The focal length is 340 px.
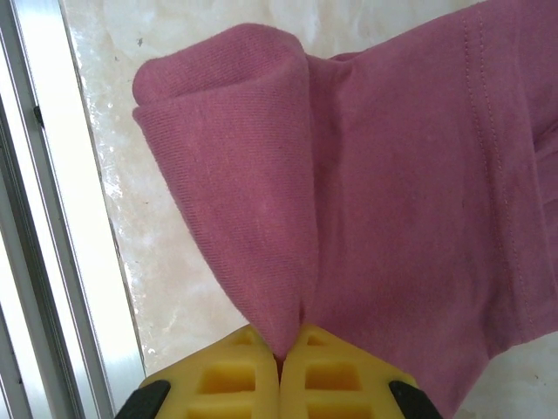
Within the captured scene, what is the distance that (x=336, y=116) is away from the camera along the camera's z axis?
15.5 cm

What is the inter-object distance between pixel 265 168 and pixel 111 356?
5.84 inches

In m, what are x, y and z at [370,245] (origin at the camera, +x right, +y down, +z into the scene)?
(0.044, 0.016, 0.164)

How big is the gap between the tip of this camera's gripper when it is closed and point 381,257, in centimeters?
8.8

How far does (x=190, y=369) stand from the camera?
0.221 ft

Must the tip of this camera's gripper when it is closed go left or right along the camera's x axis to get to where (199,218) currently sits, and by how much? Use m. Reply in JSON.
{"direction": "left", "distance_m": 0.018}

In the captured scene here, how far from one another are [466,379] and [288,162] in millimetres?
180

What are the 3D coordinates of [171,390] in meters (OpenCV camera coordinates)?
(-0.019, 0.031, 0.060)

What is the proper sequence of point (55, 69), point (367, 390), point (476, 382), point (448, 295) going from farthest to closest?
point (476, 382) → point (448, 295) → point (55, 69) → point (367, 390)

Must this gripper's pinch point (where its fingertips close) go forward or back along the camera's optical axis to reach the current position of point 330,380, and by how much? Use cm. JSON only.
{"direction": "back", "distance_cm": 2.1}

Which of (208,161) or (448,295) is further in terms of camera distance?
(448,295)

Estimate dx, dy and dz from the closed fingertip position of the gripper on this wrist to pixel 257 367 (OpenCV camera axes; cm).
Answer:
(-0.5, -0.4, -2.4)

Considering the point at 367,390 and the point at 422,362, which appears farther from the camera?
the point at 422,362

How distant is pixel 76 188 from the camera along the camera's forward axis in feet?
0.52

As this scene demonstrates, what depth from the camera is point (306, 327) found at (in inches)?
3.41

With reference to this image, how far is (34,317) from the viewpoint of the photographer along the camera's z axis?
0.16 meters

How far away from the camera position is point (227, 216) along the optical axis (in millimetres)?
74

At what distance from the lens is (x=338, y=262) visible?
0.16 m

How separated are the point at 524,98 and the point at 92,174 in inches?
7.90

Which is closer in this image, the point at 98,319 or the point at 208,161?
the point at 208,161

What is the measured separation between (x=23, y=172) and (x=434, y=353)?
218 millimetres

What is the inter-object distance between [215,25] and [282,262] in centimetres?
13.1

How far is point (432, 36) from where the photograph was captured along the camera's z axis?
0.15 meters

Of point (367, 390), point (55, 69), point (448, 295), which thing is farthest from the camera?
point (448, 295)

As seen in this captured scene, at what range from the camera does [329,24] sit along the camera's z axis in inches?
6.50

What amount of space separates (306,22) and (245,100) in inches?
4.53

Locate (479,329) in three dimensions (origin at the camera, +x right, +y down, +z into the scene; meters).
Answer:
(0.106, 0.062, 0.181)
